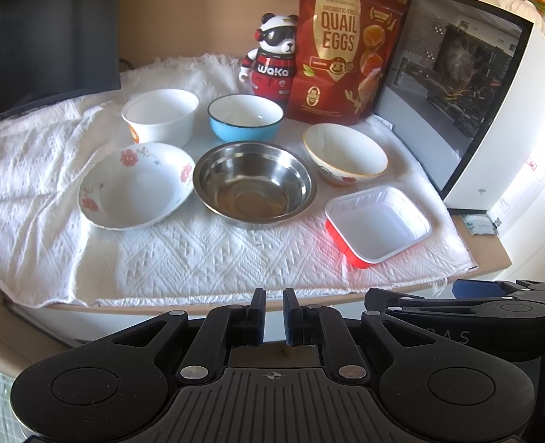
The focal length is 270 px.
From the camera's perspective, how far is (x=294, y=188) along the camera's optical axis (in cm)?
40.0

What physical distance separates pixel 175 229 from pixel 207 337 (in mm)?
294

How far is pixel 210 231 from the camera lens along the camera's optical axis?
0.35 m

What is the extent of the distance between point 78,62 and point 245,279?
1.834 feet

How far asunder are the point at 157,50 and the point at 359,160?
1.772 ft

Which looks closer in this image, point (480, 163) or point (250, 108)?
point (480, 163)

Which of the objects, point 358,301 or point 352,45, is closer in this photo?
point 358,301

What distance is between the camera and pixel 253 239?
358 millimetres

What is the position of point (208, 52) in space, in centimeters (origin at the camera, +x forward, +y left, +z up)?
(54.6, 15.5, 41.4)

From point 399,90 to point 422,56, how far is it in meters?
0.13

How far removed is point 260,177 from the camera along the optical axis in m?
0.43

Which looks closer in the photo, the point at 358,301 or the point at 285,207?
the point at 358,301

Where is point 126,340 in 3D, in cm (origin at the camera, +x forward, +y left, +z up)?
(6.9, 4.6, -3.7)

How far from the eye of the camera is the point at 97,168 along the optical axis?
357 millimetres

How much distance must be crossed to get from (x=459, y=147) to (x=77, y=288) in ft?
2.02

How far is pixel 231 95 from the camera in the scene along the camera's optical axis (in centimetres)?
48.8

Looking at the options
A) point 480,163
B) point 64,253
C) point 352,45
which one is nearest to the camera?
point 64,253

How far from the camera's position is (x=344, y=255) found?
363mm

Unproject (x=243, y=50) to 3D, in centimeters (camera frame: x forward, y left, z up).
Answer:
(55.8, 7.0, 41.9)

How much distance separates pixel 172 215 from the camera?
1.178 ft

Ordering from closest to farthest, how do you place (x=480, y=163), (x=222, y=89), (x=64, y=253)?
(x=64, y=253) → (x=480, y=163) → (x=222, y=89)

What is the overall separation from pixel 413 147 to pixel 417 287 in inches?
12.78

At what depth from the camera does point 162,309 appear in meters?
0.27
